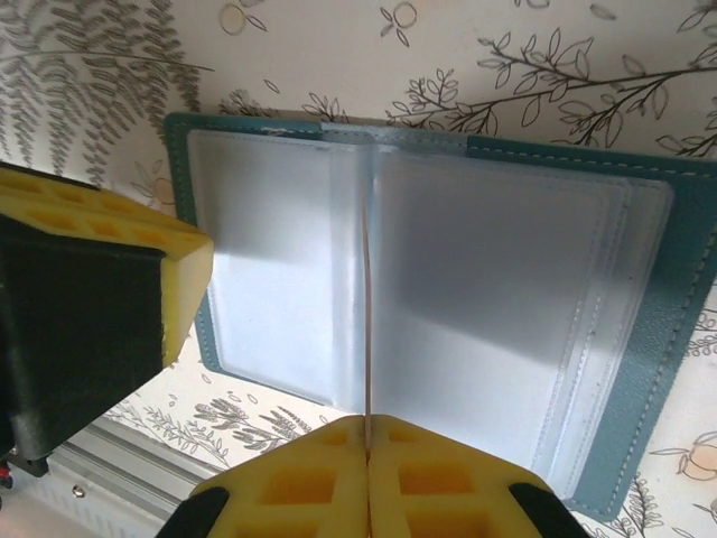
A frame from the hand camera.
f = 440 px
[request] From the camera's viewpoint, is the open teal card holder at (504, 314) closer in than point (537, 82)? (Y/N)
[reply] N.
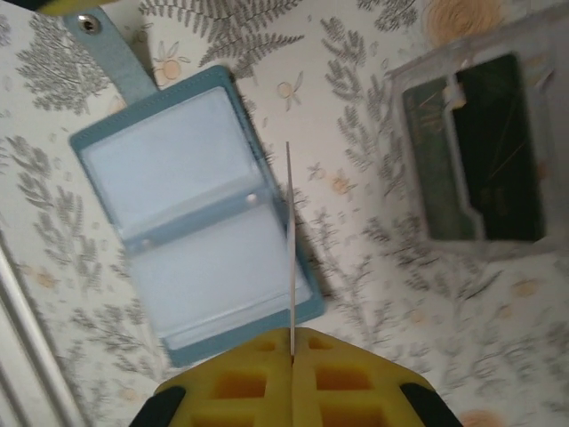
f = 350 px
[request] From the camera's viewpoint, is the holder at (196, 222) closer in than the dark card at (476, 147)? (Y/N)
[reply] N.
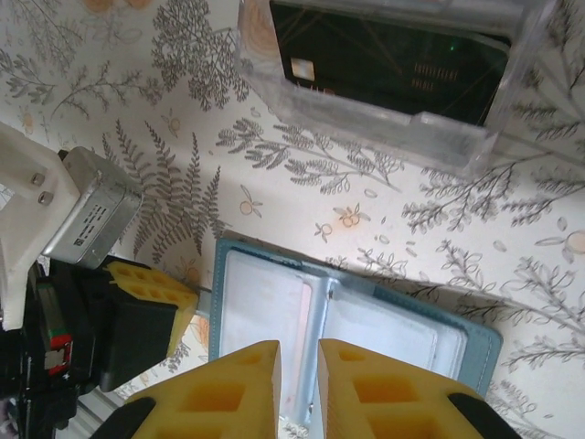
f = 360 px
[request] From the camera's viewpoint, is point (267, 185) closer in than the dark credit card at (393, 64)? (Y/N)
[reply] N.
